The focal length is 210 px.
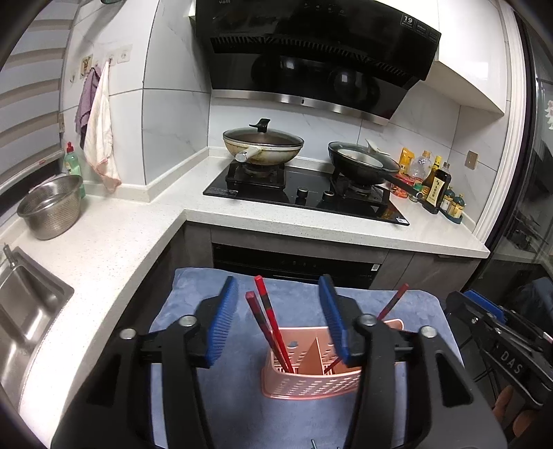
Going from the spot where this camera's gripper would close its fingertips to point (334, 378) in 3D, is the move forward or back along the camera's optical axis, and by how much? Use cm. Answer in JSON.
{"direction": "forward", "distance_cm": 6.1}

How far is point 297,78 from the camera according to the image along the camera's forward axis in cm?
77.7

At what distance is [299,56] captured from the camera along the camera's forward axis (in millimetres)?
679

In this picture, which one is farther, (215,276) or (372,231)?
(372,231)

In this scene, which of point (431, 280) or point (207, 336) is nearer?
point (207, 336)

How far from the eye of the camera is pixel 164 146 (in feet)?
2.07

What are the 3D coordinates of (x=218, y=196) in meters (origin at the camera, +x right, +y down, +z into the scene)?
(-0.194, -0.094, 0.685)

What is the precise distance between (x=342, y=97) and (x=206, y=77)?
648 mm

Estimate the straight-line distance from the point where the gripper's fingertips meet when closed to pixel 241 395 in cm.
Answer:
27.3

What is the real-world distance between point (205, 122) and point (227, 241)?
686mm

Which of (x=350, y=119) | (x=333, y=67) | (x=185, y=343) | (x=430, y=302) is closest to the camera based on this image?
(x=185, y=343)

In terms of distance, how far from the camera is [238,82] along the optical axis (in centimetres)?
81.1

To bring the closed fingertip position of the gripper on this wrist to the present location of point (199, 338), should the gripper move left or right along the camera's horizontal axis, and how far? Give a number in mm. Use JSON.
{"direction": "left", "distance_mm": 29}

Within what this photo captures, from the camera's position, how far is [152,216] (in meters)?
0.53

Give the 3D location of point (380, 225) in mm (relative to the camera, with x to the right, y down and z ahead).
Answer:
(355, 3, 673)

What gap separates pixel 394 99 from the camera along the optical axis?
0.75m

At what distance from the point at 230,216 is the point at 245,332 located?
13.30 inches

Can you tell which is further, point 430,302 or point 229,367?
point 430,302

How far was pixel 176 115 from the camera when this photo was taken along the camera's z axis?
25.82 inches

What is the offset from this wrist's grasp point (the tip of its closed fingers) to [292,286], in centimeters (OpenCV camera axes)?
(3.5, 10.8, 34.1)

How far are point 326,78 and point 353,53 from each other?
193 millimetres

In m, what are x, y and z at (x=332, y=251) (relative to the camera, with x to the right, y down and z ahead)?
(0.178, 0.088, 0.662)

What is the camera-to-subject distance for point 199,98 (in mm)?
812

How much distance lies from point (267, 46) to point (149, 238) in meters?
0.81

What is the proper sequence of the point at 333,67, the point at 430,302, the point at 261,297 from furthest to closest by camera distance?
1. the point at 333,67
2. the point at 430,302
3. the point at 261,297

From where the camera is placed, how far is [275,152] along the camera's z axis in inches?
27.79

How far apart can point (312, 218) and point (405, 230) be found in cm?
36.2
